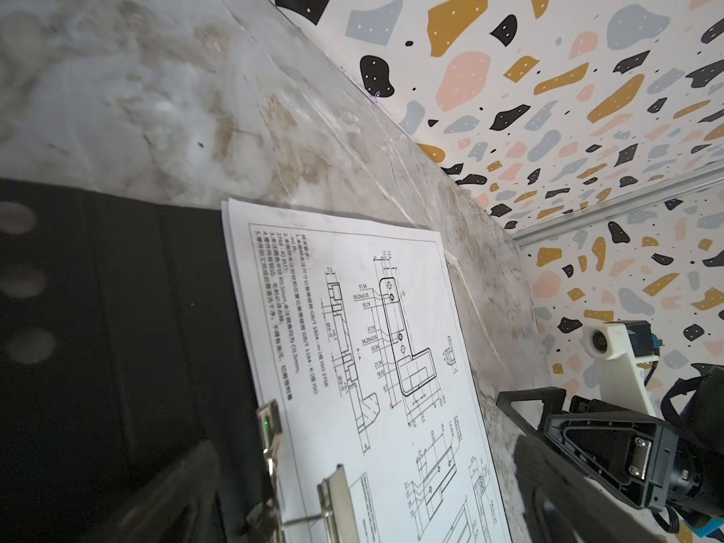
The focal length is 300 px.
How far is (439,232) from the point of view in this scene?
0.310 metres

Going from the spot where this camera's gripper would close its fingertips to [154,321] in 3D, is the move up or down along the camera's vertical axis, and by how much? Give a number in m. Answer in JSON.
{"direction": "up", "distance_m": 0.040}

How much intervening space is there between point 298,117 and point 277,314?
11.3cm

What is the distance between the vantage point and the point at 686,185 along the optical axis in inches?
21.96

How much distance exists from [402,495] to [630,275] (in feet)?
2.235

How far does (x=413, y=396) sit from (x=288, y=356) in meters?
0.103

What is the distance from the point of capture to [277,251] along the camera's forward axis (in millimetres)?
138

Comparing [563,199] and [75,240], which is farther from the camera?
[563,199]

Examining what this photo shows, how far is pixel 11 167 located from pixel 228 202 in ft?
0.191

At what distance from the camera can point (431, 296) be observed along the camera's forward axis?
0.255 meters

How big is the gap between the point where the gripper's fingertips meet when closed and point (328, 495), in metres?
0.049

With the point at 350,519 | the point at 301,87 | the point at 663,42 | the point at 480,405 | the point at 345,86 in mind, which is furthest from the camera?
the point at 663,42

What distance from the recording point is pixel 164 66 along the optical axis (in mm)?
123

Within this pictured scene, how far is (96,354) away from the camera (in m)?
0.080

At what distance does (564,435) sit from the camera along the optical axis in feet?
0.791

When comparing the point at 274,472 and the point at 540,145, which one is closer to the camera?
the point at 274,472

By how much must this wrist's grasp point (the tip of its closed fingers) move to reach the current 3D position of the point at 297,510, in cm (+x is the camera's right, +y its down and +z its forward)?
(-2.4, 3.0, 2.0)

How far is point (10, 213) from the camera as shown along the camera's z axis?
7.5cm

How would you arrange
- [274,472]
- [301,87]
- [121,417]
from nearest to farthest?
[121,417] < [274,472] < [301,87]

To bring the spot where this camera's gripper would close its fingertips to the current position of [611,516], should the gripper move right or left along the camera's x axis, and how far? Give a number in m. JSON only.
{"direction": "right", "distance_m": 0.051}

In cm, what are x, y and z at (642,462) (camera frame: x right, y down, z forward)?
(21.3, 13.6, 22.3)

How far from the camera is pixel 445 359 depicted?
9.63 inches

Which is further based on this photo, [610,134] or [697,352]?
[697,352]

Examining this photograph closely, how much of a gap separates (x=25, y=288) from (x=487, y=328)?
1.196 feet

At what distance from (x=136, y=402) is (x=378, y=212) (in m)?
0.175

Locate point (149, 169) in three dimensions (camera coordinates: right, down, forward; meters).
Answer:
(-0.074, -0.033, 0.107)

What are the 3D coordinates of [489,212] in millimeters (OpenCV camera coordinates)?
(237, -101, 569)
